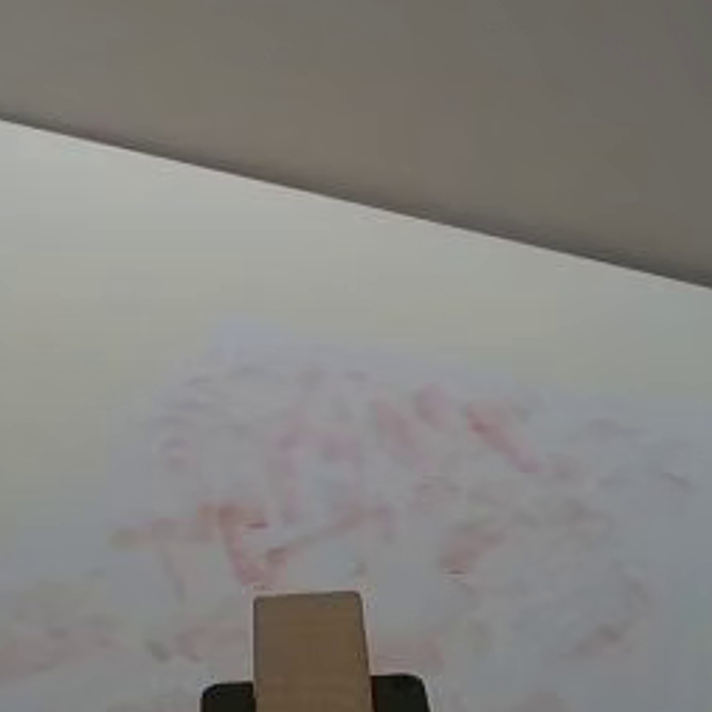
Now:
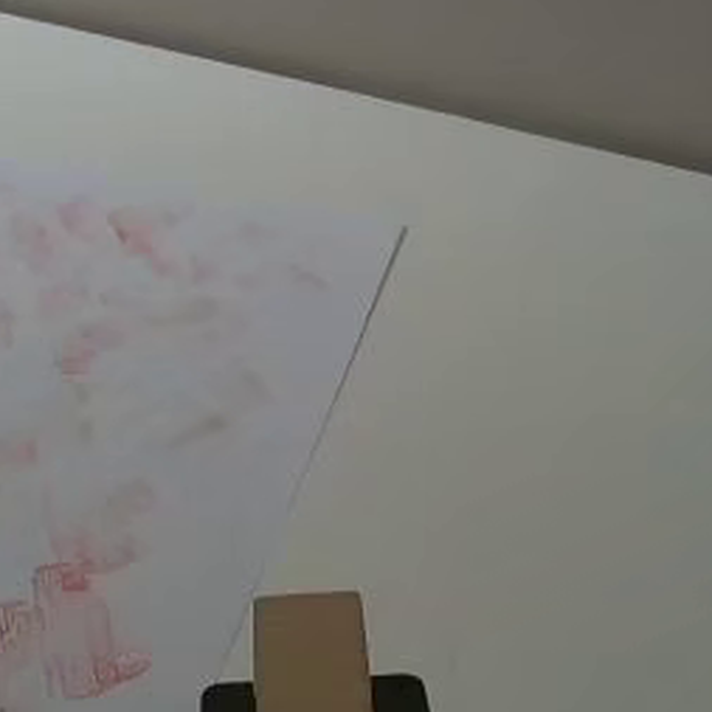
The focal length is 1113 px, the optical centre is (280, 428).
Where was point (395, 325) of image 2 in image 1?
out of view
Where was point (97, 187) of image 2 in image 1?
[445, 377]
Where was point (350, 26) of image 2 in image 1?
[680, 220]
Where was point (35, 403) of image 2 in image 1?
[427, 603]
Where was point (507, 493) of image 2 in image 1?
out of view
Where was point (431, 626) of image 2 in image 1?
out of view
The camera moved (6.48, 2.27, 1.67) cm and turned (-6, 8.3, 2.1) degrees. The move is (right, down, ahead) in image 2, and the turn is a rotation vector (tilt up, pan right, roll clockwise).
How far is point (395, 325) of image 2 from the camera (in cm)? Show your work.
Match in image 1: out of view, so can't triangulate
Depth by eye: about 33.6 cm
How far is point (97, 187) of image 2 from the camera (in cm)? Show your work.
Match in image 1: (445, 377)
Lens distortion: small
Without the rotation = (445, 377) rotated by (6, -8.3, -2.1) degrees = (279, 257)
Disparity in x = 279 - 97 = 182 px
Pixels from centre = 279 - 280 = -1 px
Depth = (focal length * move right - pixels from centre * move ahead) / disparity = (1113 * 6.48 - (-1) * 1.67) / 182 = (7212.24 - (-1.67)) / 182 = 7213.91 / 182 = 39.6 cm
